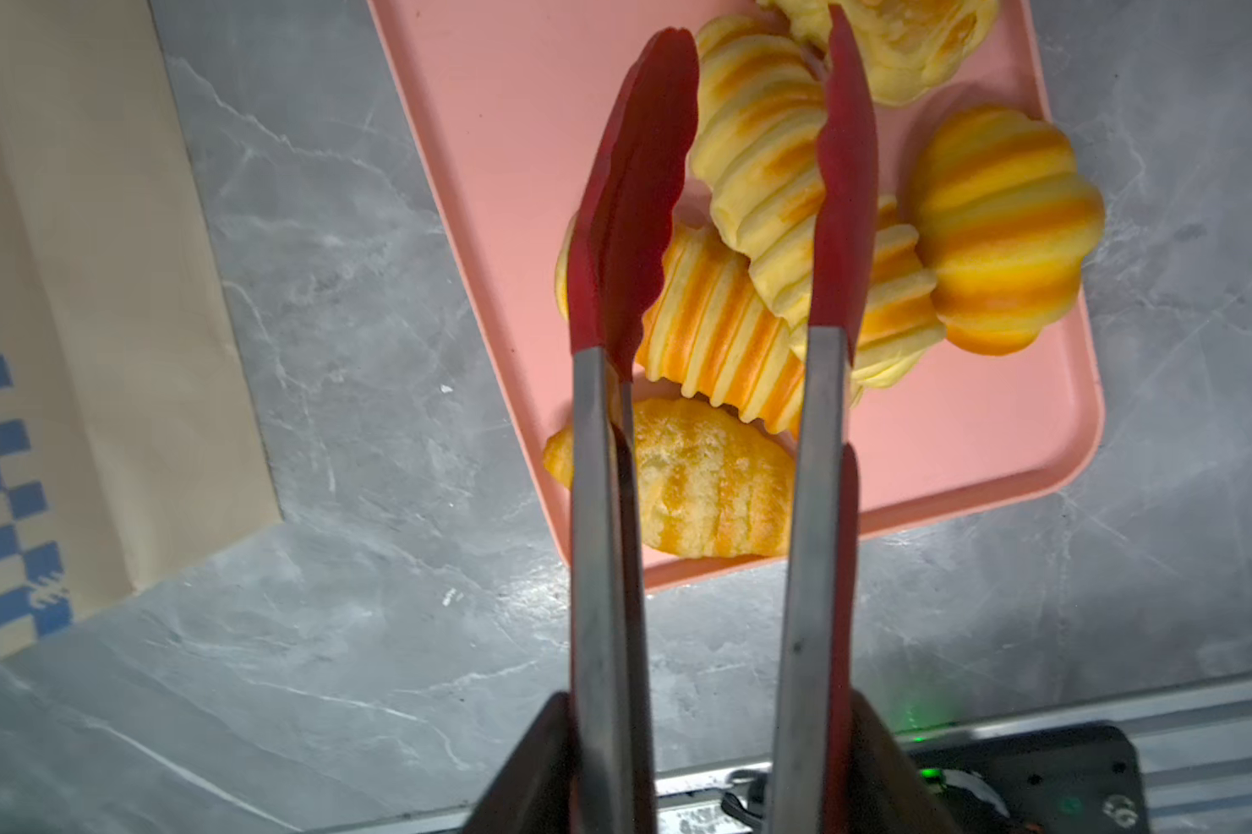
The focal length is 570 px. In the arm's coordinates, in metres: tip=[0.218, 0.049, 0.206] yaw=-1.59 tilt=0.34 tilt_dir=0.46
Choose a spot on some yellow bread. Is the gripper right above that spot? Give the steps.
Yellow bread: pixel (713, 469)
Going straight down, the gripper lands at: (697, 718)
Offset right in the picture ≈ -0.018 m, ignoring height (the point only appears right of the landing spot because of the viewpoint)
Offset up in the picture ≈ -0.005 m, ignoring height (the point only appears above the landing spot because of the viewpoint)
Picture right, in the arm's axes = (cos(yaw), sin(yaw)) = (cos(-1.59), sin(-1.59)) = (-0.019, -1.000)
Picture up, in the arm's axes = (-sin(yaw), cos(yaw)) = (1.000, -0.019)
Move = offset right * picture right + offset up * picture up = -0.018 * (-0.019, -1.000) + (-0.005) * (1.000, -0.019) = (-0.005, 0.018) m
Goal = tip + move = (0.218, 0.049) + (-0.005, 0.018) = (0.213, 0.067) m
Distance to move = sqrt((-0.005)^2 + 0.018^2) = 0.019 m
Lined up (within 0.02 m)? 0.019 < 0.02, so yes
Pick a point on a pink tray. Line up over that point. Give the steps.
Pink tray: pixel (522, 1)
Going straight down, the gripper lands at: (697, 718)
Offset right in the picture ≈ -0.112 m
Offset up in the picture ≈ 0.190 m
Picture right, in the arm's axes = (cos(yaw), sin(yaw)) = (cos(-1.59), sin(-1.59)) = (-0.019, -1.000)
Picture up, in the arm's axes = (-sin(yaw), cos(yaw)) = (1.000, -0.019)
Move = offset right * picture right + offset up * picture up = -0.112 * (-0.019, -1.000) + 0.190 * (1.000, -0.019) = (0.192, 0.108) m
Goal = tip + move = (0.218, 0.049) + (0.192, 0.108) = (0.410, 0.157) m
Distance to move = sqrt(0.192^2 + 0.108^2) = 0.220 m
Lined up already (within 0.02 m)? 0.220 >= 0.02, so no
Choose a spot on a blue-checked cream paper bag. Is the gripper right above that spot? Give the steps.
Blue-checked cream paper bag: pixel (59, 466)
Going straight down, the gripper lands at: (697, 718)
Offset right in the picture ≈ -0.280 m
Offset up in the picture ≈ 0.002 m
Picture right, in the arm's axes = (cos(yaw), sin(yaw)) = (cos(-1.59), sin(-1.59)) = (-0.019, -1.000)
Picture up, in the arm's axes = (-sin(yaw), cos(yaw)) = (1.000, -0.019)
Move = offset right * picture right + offset up * picture up = -0.280 * (-0.019, -1.000) + 0.002 * (1.000, -0.019) = (0.007, 0.280) m
Goal = tip + move = (0.218, 0.049) + (0.007, 0.280) = (0.225, 0.329) m
Distance to move = sqrt(0.007^2 + 0.280^2) = 0.280 m
Lined up (within 0.02 m)? 0.280 >= 0.02, so no
